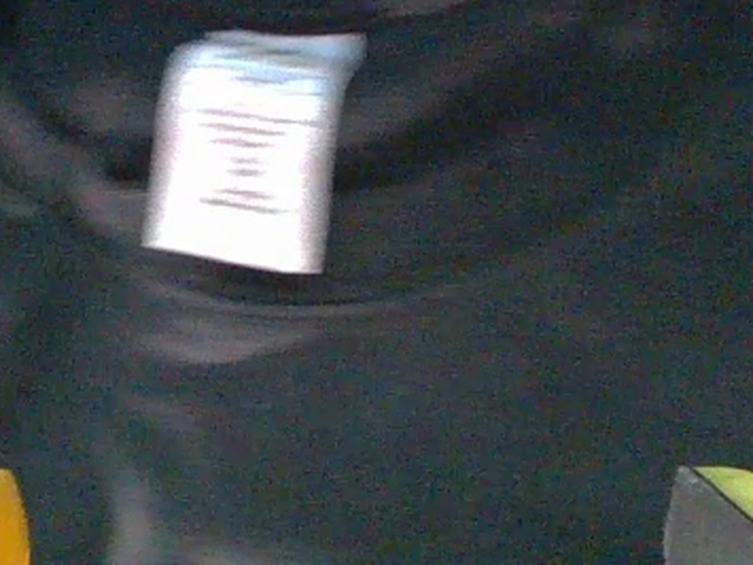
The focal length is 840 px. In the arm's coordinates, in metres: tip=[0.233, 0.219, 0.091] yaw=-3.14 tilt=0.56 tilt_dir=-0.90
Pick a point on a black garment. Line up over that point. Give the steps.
Black garment: at (679, 179)
Spot straight below the gripper: (472, 378)
Error right in the picture: about 0.035 m
Error up in the picture: about 0.036 m
Picture right, in the arm's axes = (cos(yaw), sin(yaw)) = (cos(-3.14), sin(-3.14)) = (-1.000, -0.002)
Picture up, in the arm's axes = (-sin(yaw), cos(yaw)) = (0.002, -1.000)
Move = error right * picture right + error up * picture up = 0.035 * (-1.000, -0.002) + 0.036 * (0.002, -1.000) = (-0.035, -0.036) m
Target = tip + move = (0.233, 0.219) + (-0.035, -0.036) = (0.198, 0.183) m
Length of the move = sqrt((-0.035)^2 + (-0.036)^2) = 0.050 m
Lined up before moving (within 0.02 m)? 0.050 >= 0.02, so no
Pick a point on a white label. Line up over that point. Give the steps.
White label: at (242, 173)
Spot straight below the gripper: (472, 378)
Error right in the picture: about -0.042 m
Error up in the picture: about 0.038 m
Picture right, in the arm's axes = (cos(yaw), sin(yaw)) = (cos(-3.14), sin(-3.14)) = (-1.000, -0.002)
Picture up, in the arm's axes = (-sin(yaw), cos(yaw)) = (0.002, -1.000)
Move = error right * picture right + error up * picture up = -0.042 * (-1.000, -0.002) + 0.038 * (0.002, -1.000) = (0.042, -0.038) m
Target = tip + move = (0.233, 0.219) + (0.042, -0.038) = (0.275, 0.181) m
Length of the move = sqrt(0.042^2 + (-0.038)^2) = 0.057 m
Lined up before moving (within 0.02 m)? 0.057 >= 0.02, so no
